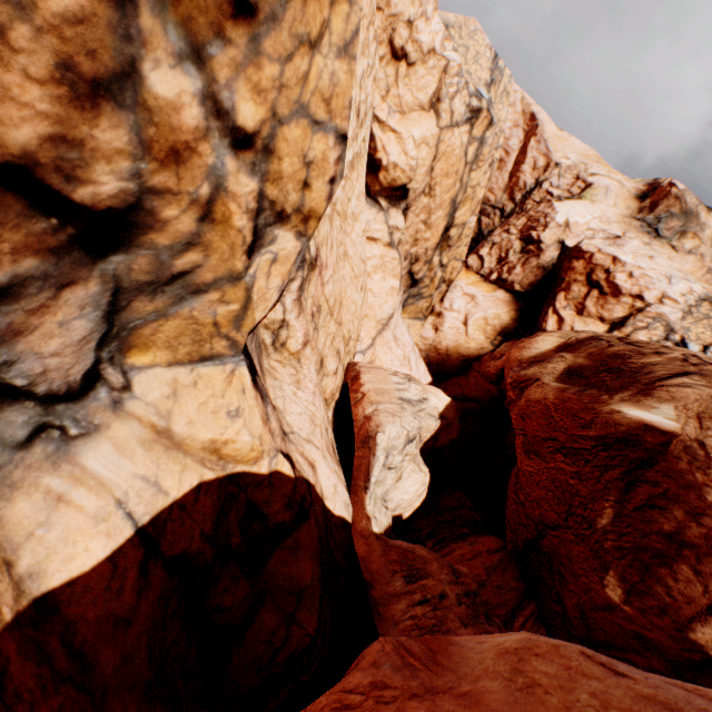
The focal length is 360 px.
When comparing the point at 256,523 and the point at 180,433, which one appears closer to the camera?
the point at 180,433

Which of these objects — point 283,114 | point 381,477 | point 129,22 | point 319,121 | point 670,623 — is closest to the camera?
point 129,22

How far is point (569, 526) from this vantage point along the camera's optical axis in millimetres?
13117

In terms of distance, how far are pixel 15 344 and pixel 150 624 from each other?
17.8ft

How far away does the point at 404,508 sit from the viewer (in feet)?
55.6

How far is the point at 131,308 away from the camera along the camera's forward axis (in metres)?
6.71

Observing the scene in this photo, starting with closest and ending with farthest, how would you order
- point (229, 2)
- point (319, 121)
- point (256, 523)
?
1. point (229, 2)
2. point (319, 121)
3. point (256, 523)

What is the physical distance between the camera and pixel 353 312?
19078mm

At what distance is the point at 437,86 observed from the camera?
2102 centimetres

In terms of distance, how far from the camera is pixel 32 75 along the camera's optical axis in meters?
3.52

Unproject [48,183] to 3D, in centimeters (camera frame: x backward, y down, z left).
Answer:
(-433, -211, 374)

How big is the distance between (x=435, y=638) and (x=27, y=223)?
8.60 m

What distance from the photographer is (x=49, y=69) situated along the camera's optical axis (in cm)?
359

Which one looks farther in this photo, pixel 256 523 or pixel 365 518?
pixel 365 518

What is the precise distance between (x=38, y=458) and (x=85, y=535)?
1.59 m

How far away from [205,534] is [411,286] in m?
27.0

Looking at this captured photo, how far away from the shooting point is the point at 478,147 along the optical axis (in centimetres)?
2514

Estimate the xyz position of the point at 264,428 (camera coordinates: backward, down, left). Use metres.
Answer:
(-9.42, 1.93, 2.43)

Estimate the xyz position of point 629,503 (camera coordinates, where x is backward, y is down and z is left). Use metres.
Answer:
(-11.64, 4.82, -8.93)

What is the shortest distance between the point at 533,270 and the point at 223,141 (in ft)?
112

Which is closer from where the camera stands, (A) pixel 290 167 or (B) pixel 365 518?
(A) pixel 290 167

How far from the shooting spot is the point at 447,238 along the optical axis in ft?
97.0

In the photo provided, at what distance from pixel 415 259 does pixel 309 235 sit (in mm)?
21552
